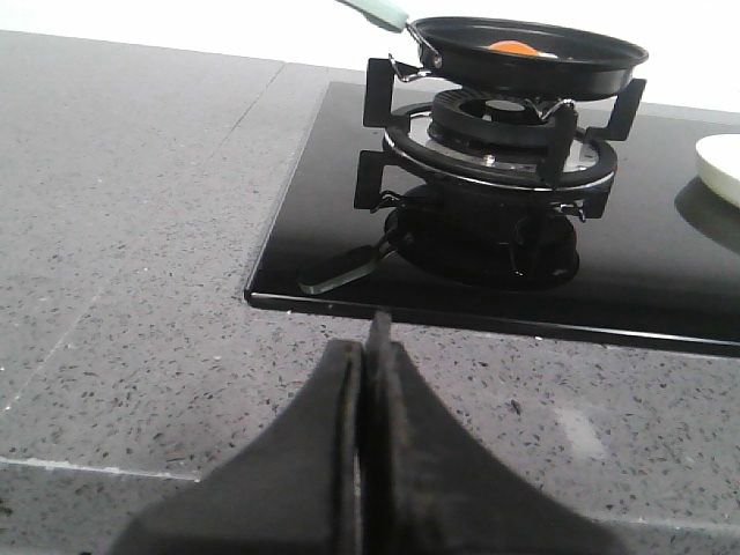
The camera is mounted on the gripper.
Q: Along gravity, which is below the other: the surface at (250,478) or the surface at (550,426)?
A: surface at (550,426)
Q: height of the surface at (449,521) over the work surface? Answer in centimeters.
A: 9.5
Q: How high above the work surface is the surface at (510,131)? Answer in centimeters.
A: 3.5
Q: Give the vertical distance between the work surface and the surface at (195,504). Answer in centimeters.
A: 9.3
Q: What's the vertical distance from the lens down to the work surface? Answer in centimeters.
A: 14.2
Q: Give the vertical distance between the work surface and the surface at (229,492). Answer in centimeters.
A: 9.2
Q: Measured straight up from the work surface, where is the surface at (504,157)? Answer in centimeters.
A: 1.8
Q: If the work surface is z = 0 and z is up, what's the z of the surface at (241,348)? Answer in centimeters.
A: 0.0
